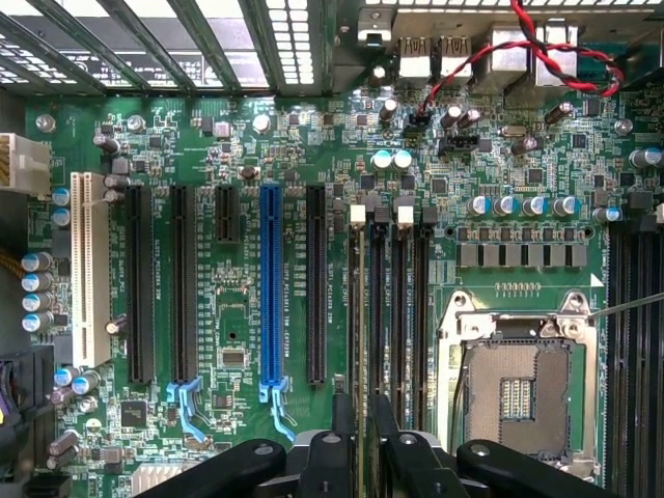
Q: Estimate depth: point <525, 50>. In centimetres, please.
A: 16.3 centimetres
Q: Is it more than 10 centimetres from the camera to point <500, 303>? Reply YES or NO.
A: YES
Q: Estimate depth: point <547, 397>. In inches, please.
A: 7.6 inches
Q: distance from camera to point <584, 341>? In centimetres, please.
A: 19.3 centimetres
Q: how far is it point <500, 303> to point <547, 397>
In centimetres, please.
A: 5.1 centimetres
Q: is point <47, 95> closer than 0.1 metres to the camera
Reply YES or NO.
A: NO
